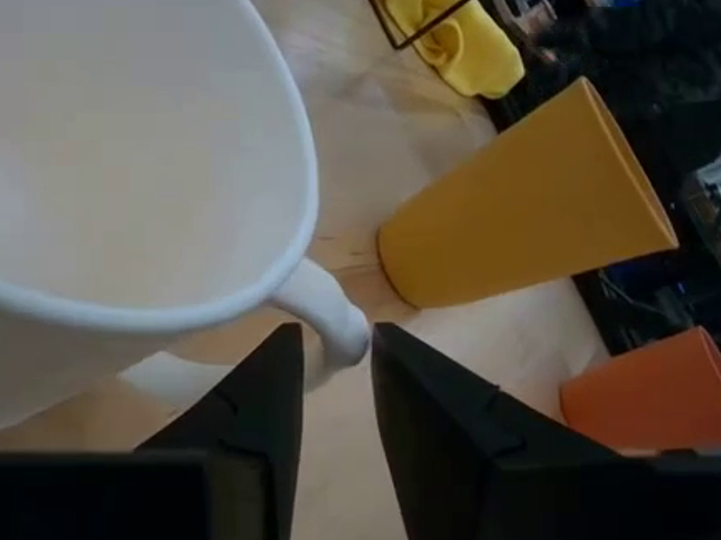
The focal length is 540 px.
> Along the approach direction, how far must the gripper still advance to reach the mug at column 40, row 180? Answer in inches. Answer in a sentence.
The forward distance from the fingertips along the tool axis to the mug at column 40, row 180 is 1.7 inches.
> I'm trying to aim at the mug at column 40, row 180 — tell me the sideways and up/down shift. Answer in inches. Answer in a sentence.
For the TCP to aim directly at the mug at column 40, row 180, the required in-plane correction is 3.0 inches left and 1.0 inches up.
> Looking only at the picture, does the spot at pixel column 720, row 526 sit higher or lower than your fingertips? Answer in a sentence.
In the picture, the spot at pixel column 720, row 526 appears lower than the fingertips.
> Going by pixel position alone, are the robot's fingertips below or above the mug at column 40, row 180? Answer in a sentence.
The robot's fingertips appear below the mug at column 40, row 180 in the picture.
